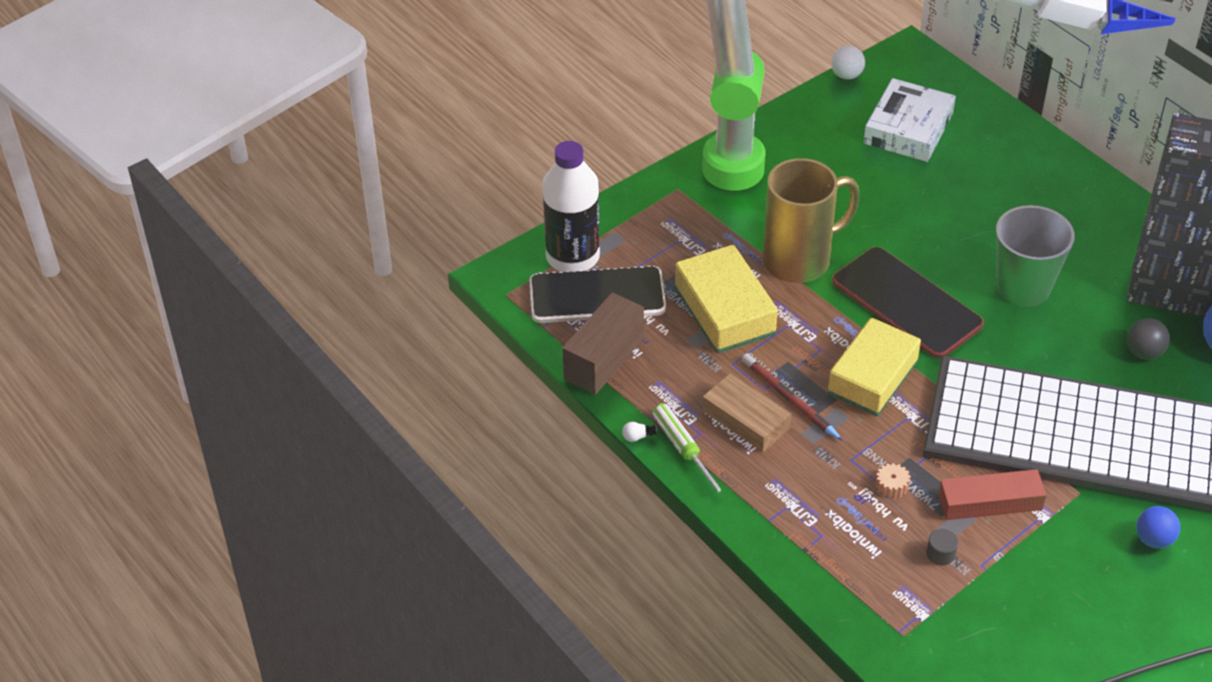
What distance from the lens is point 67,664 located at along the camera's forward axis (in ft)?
8.574

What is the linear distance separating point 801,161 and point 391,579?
0.675m

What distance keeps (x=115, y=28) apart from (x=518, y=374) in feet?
2.570

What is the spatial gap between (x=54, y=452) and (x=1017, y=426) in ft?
5.073

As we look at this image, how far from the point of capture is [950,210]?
2.164 m

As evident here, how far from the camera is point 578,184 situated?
2021 millimetres

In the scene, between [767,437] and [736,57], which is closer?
[767,437]

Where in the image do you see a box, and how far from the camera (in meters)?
[909,119], 2.226 meters

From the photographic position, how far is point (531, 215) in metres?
3.195

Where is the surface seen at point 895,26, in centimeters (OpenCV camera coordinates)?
(52.7, -57.3, 351.8)

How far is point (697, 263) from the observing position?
205.6cm

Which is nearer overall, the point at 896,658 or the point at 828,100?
the point at 896,658

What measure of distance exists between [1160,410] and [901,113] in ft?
1.619

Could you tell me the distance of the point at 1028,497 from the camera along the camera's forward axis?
73.17 inches

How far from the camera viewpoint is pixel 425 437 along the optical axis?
287.5 centimetres

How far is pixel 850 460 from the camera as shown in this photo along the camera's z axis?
1.923 meters

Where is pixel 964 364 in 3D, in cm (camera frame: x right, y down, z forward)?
(36.8, 2.4, 198.4)

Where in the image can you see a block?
(603, 343)

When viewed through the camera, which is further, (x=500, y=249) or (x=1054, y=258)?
(x=500, y=249)
